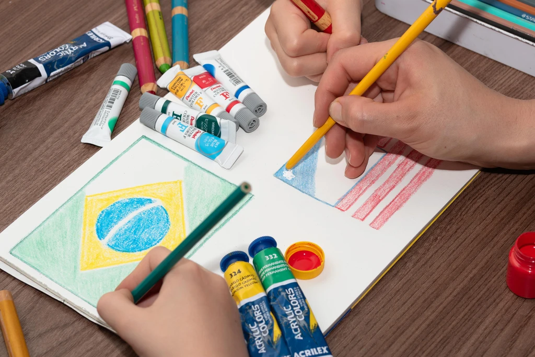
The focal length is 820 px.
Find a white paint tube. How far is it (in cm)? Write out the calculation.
Pixel: (193, 137)
Opposite edges: (141, 113), (237, 158)
Size in pixels = √((237 − 141)² + (158 − 113)²) = 106 px
Real size ≈ 7.4 cm
Distance = focal length × real size / size in pixels = 820 × 7.4 / 106 = 57.2 cm
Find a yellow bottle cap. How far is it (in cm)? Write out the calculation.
Pixel: (305, 260)
Opposite edges: (287, 249), (322, 270)
Size in pixels = √((322 − 287)² + (270 − 249)²) = 41 px
Real size ≈ 2.6 cm
Distance = focal length × real size / size in pixels = 820 × 2.6 / 41 = 52.0 cm
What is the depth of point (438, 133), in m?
0.513
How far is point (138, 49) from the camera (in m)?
0.635
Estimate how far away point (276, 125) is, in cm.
58.6
